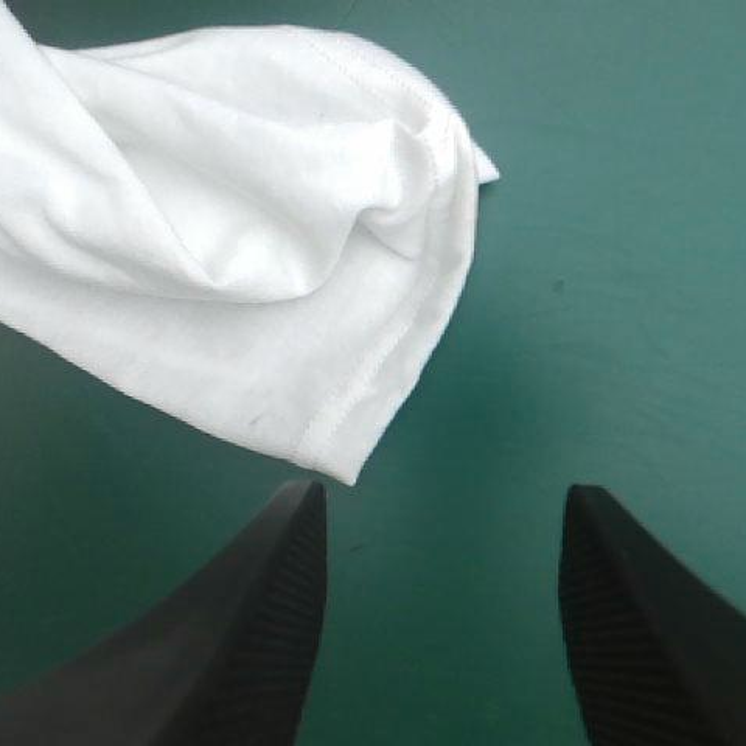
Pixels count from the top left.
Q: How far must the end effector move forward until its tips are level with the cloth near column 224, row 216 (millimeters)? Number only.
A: 128
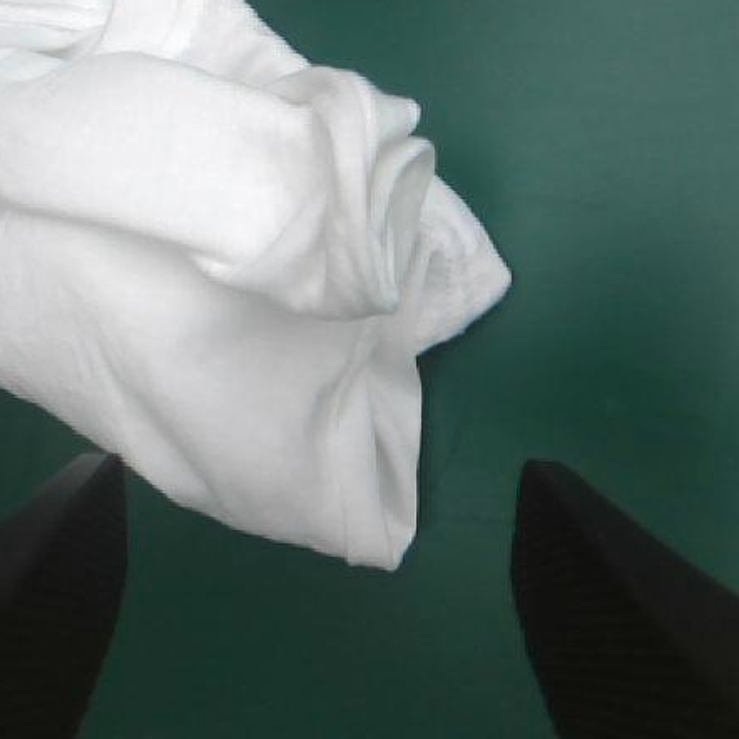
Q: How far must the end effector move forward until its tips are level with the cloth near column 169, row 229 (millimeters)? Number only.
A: 63
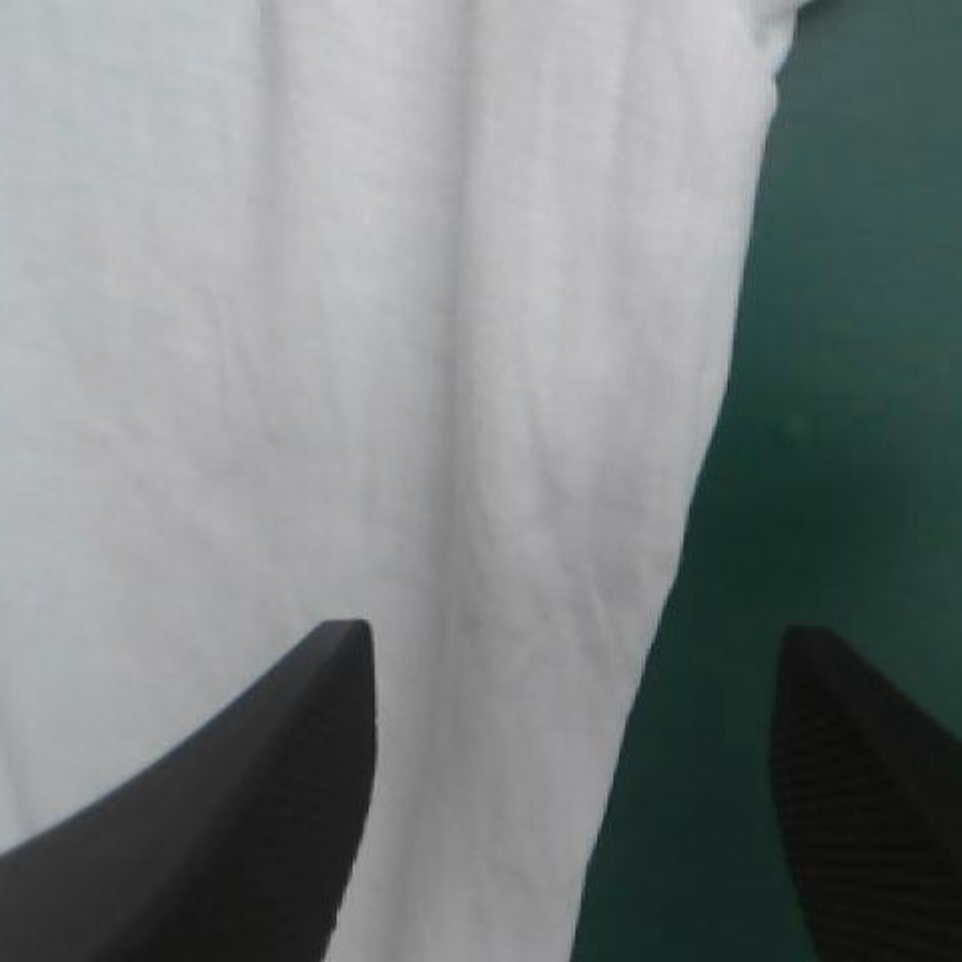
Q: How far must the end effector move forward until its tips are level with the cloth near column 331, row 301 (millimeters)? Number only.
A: 59
